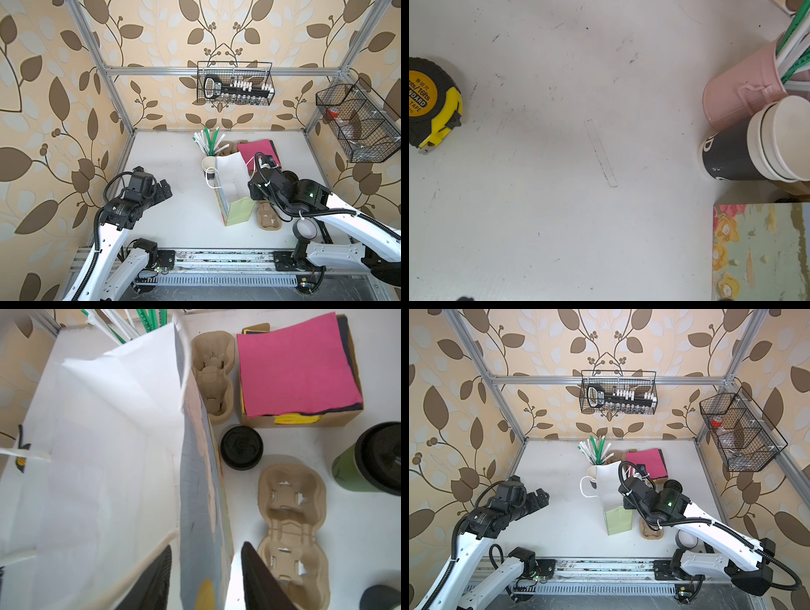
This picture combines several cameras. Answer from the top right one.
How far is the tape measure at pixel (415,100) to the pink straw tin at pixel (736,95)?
37.6 cm

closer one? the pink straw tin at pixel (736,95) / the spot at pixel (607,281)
The spot at pixel (607,281)

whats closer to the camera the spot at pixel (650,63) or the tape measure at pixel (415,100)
The tape measure at pixel (415,100)

